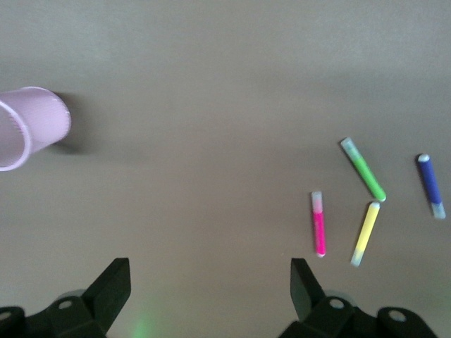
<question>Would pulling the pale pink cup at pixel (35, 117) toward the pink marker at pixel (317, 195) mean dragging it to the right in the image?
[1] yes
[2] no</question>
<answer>[1] yes</answer>
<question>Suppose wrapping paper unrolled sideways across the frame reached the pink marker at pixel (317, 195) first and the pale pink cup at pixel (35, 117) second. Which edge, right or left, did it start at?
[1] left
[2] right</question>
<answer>[2] right</answer>
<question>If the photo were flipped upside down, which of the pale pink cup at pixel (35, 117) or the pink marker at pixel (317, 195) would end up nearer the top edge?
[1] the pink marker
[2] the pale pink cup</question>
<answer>[1] the pink marker</answer>
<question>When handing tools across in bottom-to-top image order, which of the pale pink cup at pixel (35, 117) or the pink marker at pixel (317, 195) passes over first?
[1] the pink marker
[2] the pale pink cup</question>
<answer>[1] the pink marker</answer>
